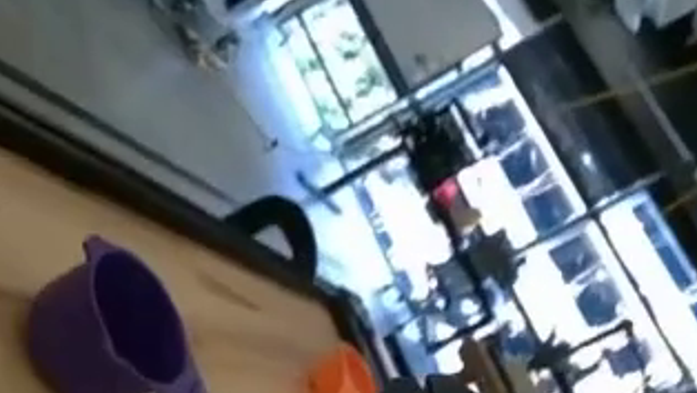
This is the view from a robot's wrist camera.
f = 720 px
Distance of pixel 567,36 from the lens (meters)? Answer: ~3.765 m
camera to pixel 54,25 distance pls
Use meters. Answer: ~2.549 m
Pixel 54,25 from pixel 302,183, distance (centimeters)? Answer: ~157.8 cm
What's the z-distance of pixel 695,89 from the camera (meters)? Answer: ~3.580 m
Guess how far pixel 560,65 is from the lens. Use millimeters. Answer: ~3739 mm
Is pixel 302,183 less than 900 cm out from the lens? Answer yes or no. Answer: yes
